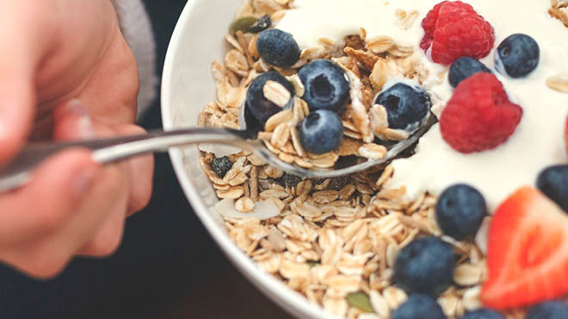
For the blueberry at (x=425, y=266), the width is 1.5 centimeters.
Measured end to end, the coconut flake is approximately 1.7 centimeters.
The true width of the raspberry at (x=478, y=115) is 1.9 centimeters.
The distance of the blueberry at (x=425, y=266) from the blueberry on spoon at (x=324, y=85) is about 5.4 centimeters.
